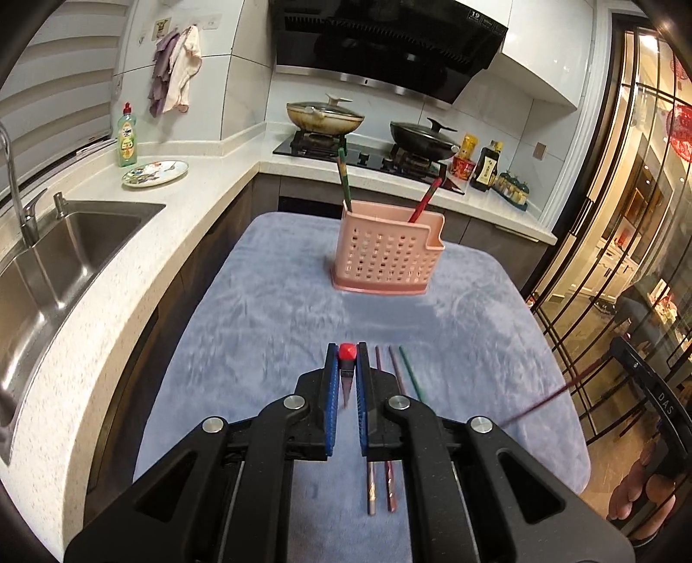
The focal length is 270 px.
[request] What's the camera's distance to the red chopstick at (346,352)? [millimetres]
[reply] 115 millimetres
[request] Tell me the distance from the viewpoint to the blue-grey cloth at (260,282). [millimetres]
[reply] 445 millimetres
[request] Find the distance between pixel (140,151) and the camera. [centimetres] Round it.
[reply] 67 centimetres
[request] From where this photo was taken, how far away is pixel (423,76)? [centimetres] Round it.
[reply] 94 centimetres
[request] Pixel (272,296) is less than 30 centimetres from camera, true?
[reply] No
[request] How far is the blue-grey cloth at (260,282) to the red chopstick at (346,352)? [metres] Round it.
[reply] 0.36 metres
